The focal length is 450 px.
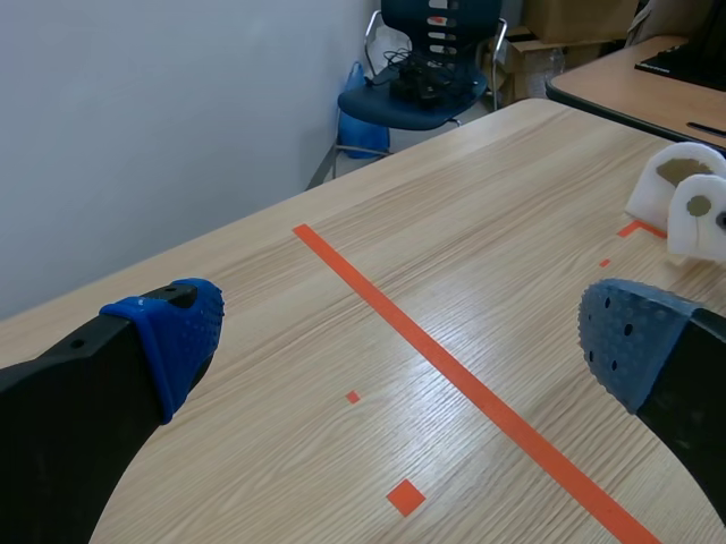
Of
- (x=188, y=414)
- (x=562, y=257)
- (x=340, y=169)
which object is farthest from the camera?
(x=340, y=169)

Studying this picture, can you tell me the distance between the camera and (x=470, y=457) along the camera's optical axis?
32.8 centimetres

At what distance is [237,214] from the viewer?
1.291 m

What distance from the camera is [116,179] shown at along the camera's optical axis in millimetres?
840

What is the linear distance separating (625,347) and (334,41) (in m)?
1.938

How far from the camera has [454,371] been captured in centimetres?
38.3

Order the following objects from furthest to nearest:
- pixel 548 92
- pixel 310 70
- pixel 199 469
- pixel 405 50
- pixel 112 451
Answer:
pixel 405 50
pixel 310 70
pixel 548 92
pixel 199 469
pixel 112 451

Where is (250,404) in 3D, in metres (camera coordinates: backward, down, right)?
(-0.368, 0.102, -0.096)

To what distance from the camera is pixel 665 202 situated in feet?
1.609

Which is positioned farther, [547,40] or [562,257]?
[547,40]

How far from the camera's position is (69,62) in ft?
2.321

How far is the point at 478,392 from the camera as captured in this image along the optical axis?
367 mm

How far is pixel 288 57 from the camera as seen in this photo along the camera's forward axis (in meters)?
1.423

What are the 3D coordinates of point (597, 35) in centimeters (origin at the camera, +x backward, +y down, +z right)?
(-208.9, -116.5, 109.2)

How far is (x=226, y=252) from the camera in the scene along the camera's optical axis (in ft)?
1.680

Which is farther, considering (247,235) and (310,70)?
(310,70)

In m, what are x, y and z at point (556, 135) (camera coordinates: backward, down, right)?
(-0.682, -0.225, 0.292)

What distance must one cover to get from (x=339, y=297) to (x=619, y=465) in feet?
0.903

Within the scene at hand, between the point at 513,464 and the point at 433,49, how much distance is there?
1716mm

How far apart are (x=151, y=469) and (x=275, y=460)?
93 millimetres

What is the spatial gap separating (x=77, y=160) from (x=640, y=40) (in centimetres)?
125.4

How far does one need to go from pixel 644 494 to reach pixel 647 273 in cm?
24.0

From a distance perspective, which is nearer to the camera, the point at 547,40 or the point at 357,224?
the point at 357,224
